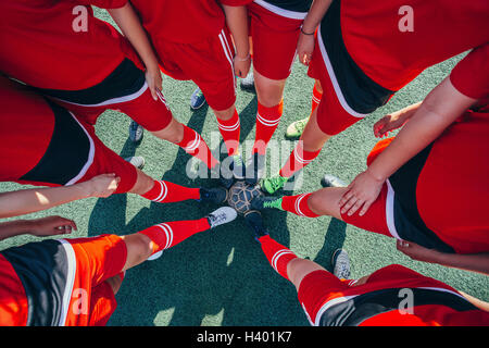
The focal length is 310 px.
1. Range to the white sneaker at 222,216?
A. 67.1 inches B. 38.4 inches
A. 67.1 inches
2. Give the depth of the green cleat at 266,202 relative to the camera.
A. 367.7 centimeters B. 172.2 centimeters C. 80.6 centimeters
B. 172.2 centimeters
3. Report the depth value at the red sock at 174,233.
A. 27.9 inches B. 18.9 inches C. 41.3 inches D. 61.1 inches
D. 61.1 inches
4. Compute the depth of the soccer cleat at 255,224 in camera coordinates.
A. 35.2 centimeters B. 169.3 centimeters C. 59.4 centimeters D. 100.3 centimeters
B. 169.3 centimeters
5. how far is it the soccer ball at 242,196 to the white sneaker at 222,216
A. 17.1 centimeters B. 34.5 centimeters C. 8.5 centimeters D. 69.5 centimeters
A. 17.1 centimeters
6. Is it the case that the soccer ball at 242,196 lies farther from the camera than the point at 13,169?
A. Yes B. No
A. Yes
